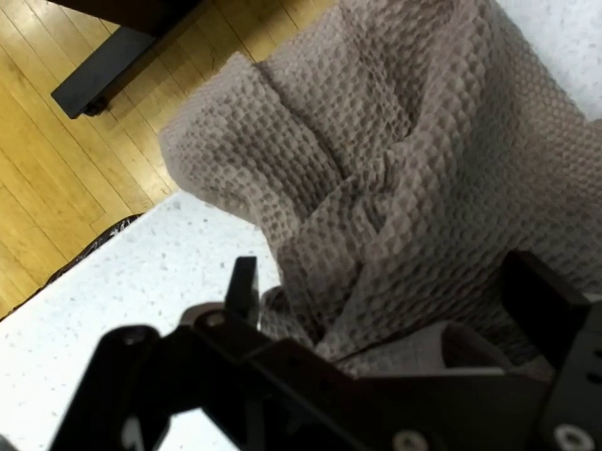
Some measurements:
Out of the surface at <202, 133> and the wooden floor seen at <4, 163>, closest to the camera is the surface at <202, 133>.
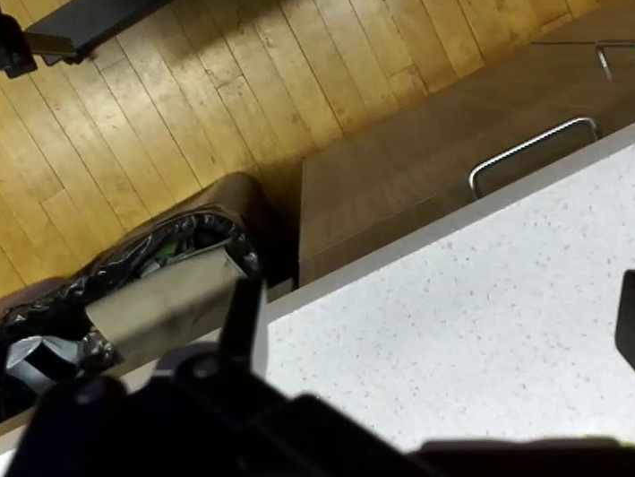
Out of the surface at <549, 46> and the surface at <156, 140>, closest to the camera is the surface at <549, 46>.
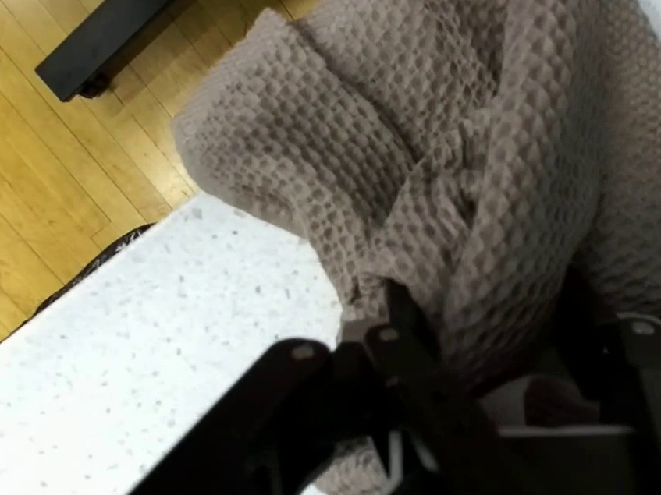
Out of the towel seen at <536, 124> and the surface at <75, 62>, closest to the camera is the towel seen at <536, 124>.
